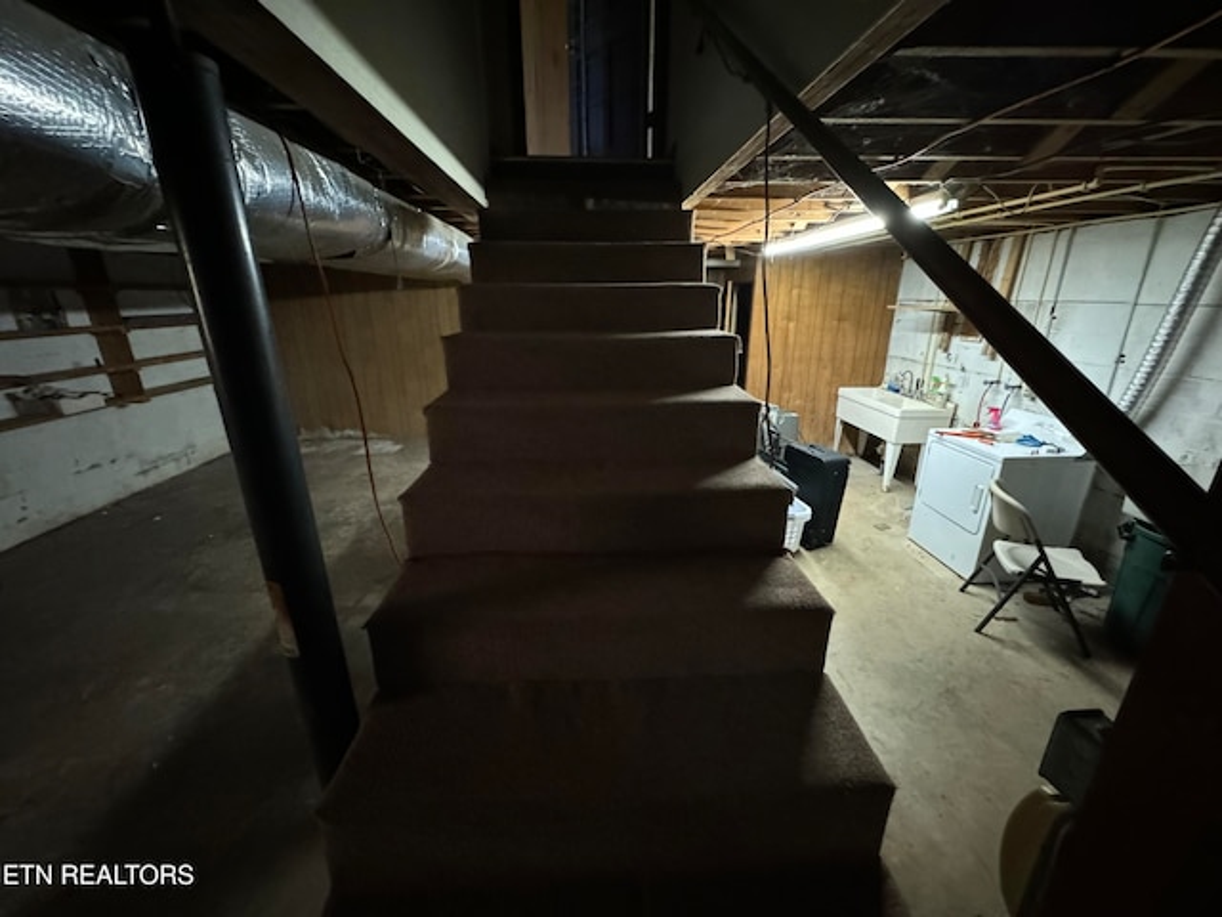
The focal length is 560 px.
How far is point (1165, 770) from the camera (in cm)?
62.6
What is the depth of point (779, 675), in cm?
126.7
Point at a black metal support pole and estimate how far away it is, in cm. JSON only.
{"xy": [249, 373], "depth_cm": 107.8}
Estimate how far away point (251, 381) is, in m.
1.081
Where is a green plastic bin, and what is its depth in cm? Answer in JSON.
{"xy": [1138, 585], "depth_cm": 241.8}
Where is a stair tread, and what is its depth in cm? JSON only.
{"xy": [600, 782], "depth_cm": 107.8}
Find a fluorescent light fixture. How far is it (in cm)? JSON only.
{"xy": [858, 226], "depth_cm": 284.8}
